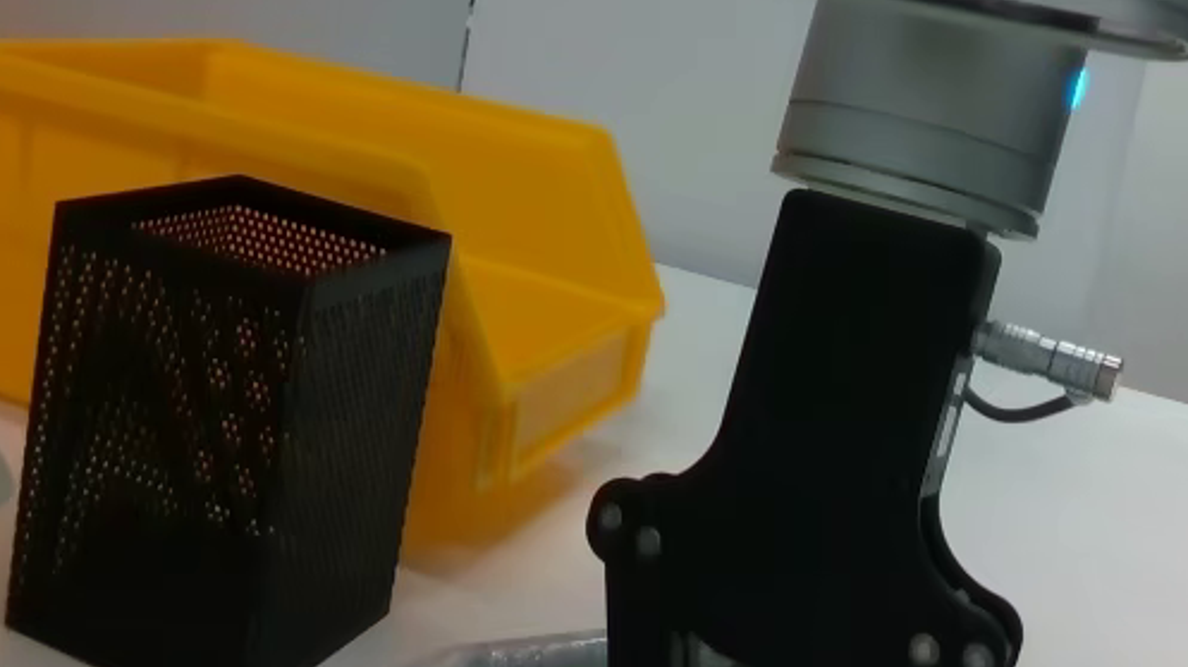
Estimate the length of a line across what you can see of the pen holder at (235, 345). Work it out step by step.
Actual size ≈ 9.7 cm
Edge pixels: (31, 415), (409, 478)
Size in the image = √((409 − 31)² + (478 − 415)²) = 383 px
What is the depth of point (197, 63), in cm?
60.1
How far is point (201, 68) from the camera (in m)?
0.603
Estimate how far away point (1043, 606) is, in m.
0.493
